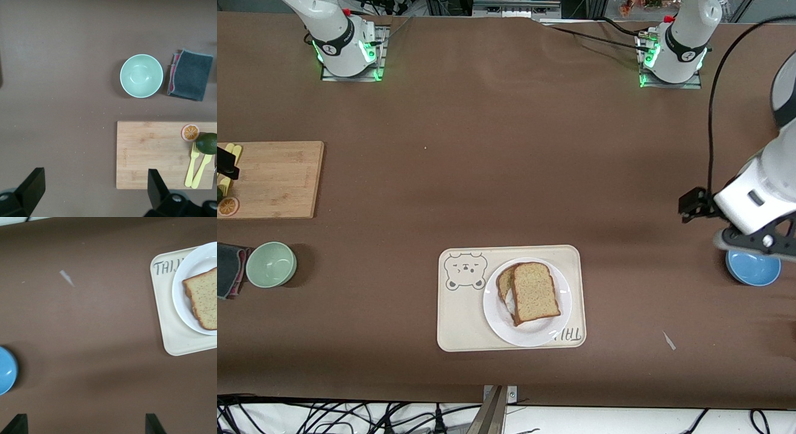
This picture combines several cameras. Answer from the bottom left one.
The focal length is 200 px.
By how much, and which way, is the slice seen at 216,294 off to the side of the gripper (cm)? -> My estimate is 28.3 centimeters right.
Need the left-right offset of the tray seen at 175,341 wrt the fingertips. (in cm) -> Something like 21.2 centimeters right.
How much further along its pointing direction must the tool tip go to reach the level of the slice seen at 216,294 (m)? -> Still 0.313 meters.
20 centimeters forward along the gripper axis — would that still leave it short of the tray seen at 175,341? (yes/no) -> Yes
